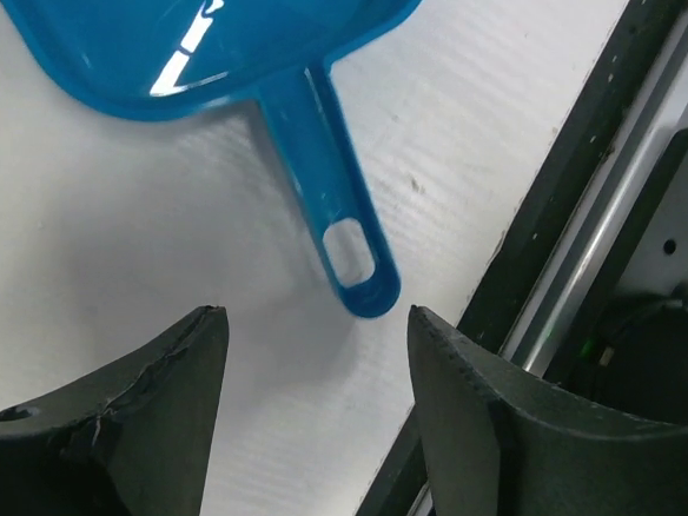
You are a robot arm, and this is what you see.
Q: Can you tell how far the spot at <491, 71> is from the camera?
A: 6.5 inches
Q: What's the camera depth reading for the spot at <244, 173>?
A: 5.9 inches
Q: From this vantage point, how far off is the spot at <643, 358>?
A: 6.8 inches
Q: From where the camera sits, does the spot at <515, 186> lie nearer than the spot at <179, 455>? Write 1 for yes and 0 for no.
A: 0
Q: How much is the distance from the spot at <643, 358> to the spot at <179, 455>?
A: 6.0 inches
